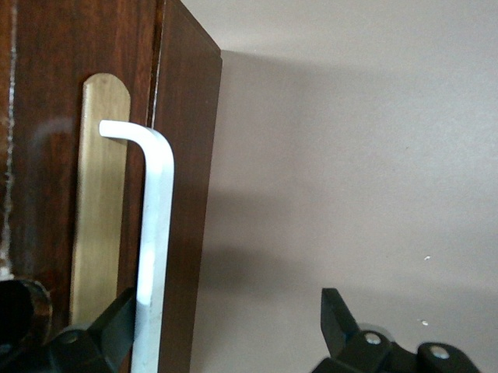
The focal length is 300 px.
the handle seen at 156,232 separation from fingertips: 6.0 centimetres
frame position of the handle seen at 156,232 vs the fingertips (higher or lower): higher
